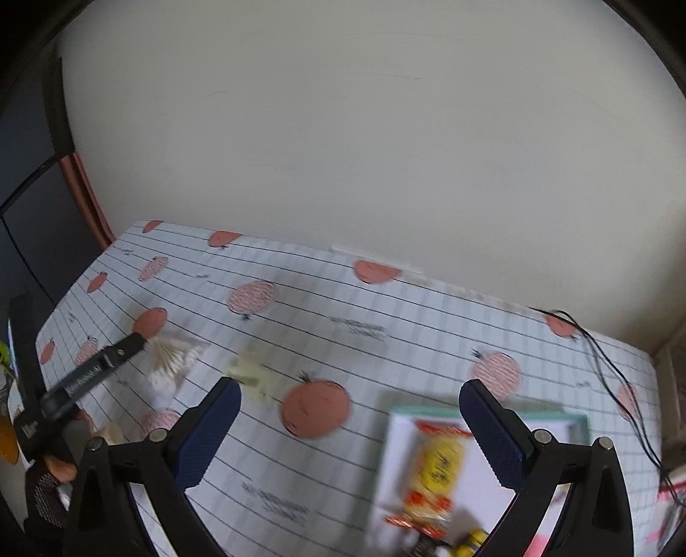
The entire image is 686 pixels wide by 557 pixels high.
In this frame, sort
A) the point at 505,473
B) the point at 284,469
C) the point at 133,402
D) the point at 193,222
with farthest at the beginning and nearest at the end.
the point at 193,222 → the point at 133,402 → the point at 284,469 → the point at 505,473

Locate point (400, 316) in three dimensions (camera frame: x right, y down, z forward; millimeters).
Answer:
(65, 18, 316)

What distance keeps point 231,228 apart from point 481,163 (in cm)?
45.6

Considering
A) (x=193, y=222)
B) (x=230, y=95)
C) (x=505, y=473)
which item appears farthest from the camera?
(x=193, y=222)

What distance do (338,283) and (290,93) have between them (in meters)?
0.289

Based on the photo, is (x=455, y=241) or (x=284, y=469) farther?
(x=455, y=241)

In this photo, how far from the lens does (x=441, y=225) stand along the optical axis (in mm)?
333

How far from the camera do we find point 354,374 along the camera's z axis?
271 mm

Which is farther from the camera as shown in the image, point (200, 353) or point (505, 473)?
point (200, 353)

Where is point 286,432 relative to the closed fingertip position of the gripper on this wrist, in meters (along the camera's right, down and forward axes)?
(-0.061, 0.090, 0.101)

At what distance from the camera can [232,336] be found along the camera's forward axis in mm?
306

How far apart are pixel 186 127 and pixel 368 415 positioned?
602 millimetres

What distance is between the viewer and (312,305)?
33.4 cm

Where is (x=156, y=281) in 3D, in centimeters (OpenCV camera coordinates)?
(-34.1, -3.7, 38.1)

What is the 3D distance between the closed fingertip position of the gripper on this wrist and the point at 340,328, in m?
0.180

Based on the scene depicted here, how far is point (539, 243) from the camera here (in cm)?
28.6

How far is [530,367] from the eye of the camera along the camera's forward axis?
0.845 ft

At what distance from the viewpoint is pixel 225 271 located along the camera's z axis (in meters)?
0.386

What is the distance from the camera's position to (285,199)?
0.398 m

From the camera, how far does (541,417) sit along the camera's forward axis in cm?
19.7

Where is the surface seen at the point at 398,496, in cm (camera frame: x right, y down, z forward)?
(4.5, 17.1, 18.3)

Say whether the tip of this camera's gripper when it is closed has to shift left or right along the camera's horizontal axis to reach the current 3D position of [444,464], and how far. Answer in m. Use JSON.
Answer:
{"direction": "right", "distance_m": 0.080}

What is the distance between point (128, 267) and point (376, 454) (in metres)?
0.579

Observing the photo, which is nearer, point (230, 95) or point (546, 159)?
point (546, 159)

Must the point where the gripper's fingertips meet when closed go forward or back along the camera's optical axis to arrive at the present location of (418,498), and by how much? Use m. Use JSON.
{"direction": "forward", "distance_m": 0.034}

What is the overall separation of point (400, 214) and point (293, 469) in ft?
1.094

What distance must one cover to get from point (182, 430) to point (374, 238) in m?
0.357
